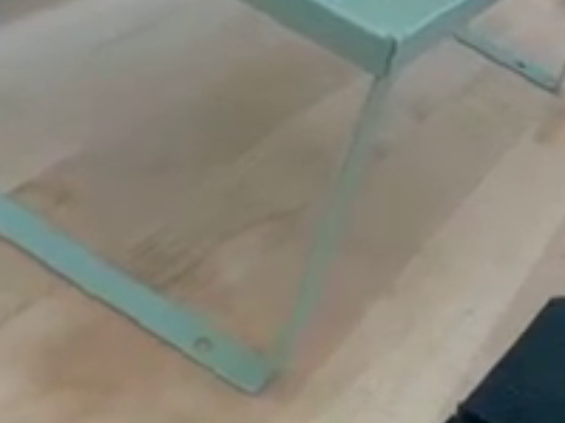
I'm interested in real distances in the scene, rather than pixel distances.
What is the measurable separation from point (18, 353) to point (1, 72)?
0.525 ft

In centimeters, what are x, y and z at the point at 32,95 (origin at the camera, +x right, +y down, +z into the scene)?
(-10.6, -5.2, 44.0)

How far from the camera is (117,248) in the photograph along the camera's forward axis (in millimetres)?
380

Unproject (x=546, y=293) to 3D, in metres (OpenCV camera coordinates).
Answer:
(0.120, 0.038, 0.410)

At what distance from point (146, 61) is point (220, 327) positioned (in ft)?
0.563

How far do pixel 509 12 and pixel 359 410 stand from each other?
0.370 metres

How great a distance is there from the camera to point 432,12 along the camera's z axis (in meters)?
0.260

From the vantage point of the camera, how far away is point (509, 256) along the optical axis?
426mm

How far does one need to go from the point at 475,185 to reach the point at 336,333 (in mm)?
134

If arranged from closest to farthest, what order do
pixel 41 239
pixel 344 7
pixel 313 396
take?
pixel 344 7 < pixel 313 396 < pixel 41 239

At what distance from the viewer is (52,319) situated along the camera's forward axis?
1.145ft

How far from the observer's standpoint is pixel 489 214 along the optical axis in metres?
0.447

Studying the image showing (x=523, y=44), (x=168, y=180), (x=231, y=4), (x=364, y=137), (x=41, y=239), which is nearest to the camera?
(x=364, y=137)

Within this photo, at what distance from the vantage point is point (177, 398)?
33.3 centimetres

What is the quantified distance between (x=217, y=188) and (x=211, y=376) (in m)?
0.101

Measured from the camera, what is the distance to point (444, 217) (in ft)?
1.439

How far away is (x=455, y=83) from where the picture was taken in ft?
1.749

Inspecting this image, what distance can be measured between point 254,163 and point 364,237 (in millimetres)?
62

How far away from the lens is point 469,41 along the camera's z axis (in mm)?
574

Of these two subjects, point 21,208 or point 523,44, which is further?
point 523,44

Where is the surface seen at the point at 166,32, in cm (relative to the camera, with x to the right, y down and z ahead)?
(-5.7, -9.3, 50.1)

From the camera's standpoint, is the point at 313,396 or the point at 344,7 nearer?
the point at 344,7

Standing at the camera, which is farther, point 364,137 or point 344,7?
point 364,137
